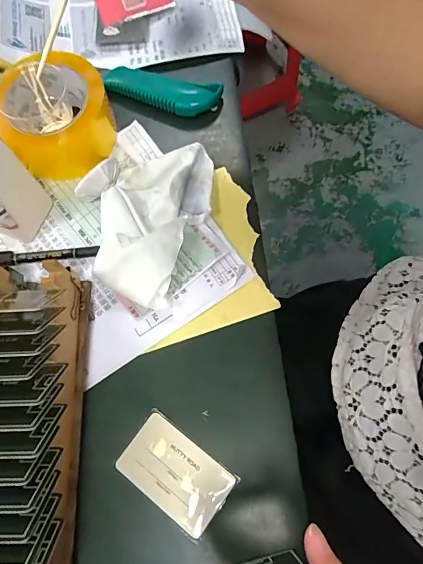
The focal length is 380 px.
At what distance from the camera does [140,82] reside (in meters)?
0.41

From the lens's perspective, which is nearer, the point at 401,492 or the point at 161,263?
the point at 161,263

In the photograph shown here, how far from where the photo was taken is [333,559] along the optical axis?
20.2 cm

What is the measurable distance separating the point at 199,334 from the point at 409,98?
0.902 feet

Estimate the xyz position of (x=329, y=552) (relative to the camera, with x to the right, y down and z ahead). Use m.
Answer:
(0.059, 0.141, 0.203)

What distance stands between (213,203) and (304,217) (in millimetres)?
857

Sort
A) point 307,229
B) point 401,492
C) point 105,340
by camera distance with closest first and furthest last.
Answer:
point 105,340
point 401,492
point 307,229

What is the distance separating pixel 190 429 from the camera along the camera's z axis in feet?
1.03

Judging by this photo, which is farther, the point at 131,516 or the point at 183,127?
the point at 183,127

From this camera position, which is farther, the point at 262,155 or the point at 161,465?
the point at 262,155

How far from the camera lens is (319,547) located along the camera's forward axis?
20.3cm

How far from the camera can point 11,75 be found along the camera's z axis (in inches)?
13.20

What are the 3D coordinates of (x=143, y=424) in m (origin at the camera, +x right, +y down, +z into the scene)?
(-0.060, 0.120, 0.315)

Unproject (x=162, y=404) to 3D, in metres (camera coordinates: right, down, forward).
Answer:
(-0.045, 0.104, 0.320)

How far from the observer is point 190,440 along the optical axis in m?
0.31

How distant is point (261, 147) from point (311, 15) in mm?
993

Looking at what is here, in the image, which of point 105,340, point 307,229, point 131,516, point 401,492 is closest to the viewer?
point 131,516

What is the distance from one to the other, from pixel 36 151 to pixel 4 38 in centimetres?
14.5

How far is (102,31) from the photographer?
43.2cm

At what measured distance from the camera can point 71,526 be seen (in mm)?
271

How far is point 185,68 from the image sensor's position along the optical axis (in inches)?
16.62

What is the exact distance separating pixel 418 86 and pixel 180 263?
9.83 inches

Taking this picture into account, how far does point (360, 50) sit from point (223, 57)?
0.577 feet
